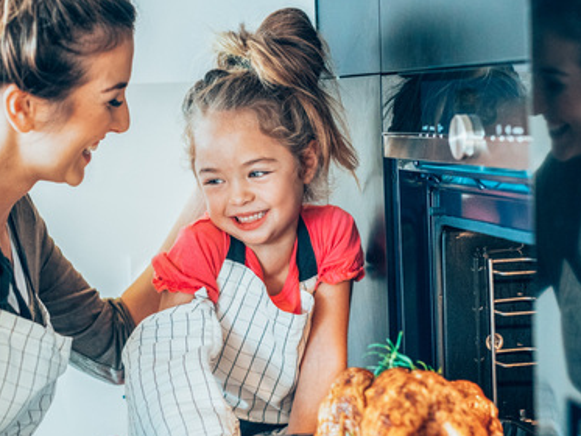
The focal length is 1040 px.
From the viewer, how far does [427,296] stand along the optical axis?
145 centimetres

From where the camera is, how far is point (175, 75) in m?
1.76

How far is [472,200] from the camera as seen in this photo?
126cm

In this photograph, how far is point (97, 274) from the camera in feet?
6.54

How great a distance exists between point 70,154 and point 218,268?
1.16 feet

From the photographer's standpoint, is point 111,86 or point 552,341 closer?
point 552,341

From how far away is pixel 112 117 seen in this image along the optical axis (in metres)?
1.21

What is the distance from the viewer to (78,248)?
1991 mm

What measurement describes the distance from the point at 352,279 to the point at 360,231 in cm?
14

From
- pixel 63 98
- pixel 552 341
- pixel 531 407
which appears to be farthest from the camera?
pixel 531 407

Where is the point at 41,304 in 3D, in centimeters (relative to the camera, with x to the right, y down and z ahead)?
(-32, 11, 130)

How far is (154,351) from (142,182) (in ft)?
2.32

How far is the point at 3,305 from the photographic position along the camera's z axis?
45.6 inches

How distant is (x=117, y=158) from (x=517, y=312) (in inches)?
35.7

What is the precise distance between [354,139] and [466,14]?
0.44 m

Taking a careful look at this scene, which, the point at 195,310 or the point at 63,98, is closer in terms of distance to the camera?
the point at 63,98

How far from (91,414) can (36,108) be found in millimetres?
1023

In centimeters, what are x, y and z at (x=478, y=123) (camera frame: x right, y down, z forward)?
(21, -11, 118)

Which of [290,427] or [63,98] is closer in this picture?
[63,98]

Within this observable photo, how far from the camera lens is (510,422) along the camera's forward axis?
1203 millimetres

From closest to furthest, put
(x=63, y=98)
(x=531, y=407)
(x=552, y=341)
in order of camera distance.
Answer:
(x=552, y=341)
(x=63, y=98)
(x=531, y=407)

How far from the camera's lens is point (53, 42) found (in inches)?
43.9

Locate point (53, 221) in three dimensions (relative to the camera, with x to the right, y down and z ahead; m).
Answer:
(-0.45, 0.01, 1.97)
